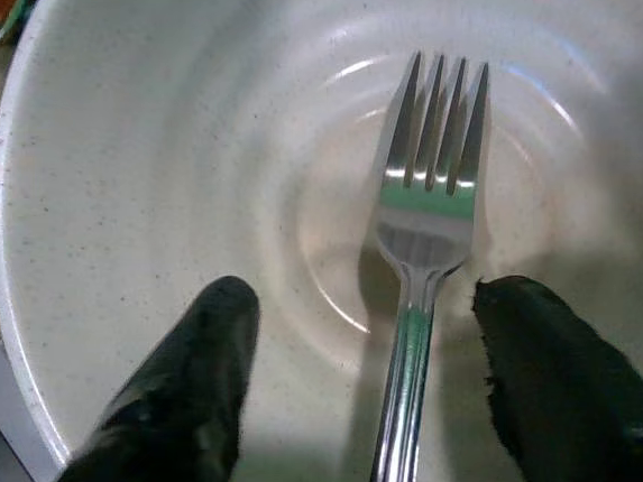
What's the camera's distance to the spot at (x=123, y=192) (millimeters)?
114 mm

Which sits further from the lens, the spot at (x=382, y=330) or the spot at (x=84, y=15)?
The spot at (x=382, y=330)

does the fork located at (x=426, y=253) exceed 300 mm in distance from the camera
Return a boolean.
False

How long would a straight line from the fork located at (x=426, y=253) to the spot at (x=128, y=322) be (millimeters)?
74 mm

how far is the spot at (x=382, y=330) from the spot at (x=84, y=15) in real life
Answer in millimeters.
102 mm

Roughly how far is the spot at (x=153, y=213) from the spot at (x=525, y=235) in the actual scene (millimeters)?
99 mm

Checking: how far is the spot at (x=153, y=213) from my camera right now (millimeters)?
119 mm

